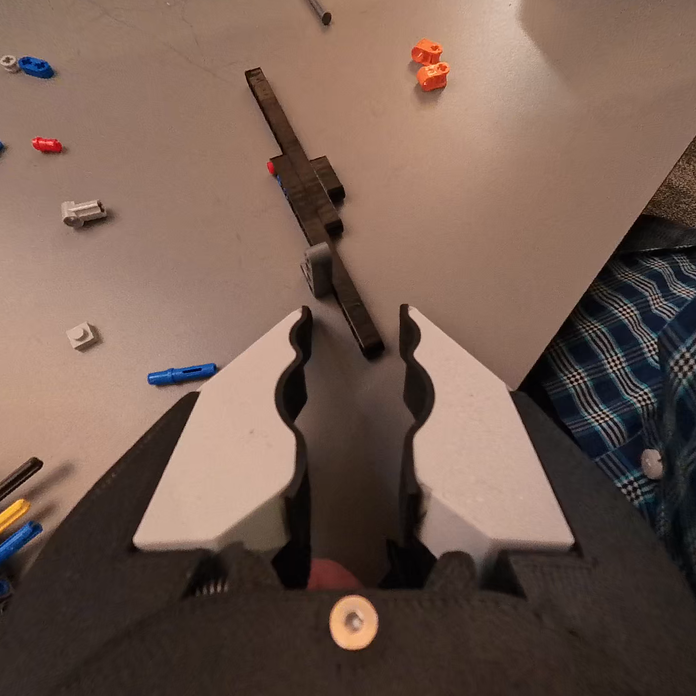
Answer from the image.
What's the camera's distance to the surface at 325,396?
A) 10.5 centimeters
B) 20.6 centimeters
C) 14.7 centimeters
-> C) 14.7 centimeters
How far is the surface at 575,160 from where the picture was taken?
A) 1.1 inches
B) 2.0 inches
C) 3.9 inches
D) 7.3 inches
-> D) 7.3 inches
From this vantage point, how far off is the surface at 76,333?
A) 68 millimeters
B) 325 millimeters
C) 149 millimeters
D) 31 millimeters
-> C) 149 millimeters
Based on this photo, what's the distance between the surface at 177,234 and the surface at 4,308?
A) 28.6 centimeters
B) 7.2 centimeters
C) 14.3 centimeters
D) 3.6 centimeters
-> B) 7.2 centimeters
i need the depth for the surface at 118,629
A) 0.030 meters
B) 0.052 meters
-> B) 0.052 meters
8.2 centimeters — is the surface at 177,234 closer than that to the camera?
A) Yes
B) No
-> B) No
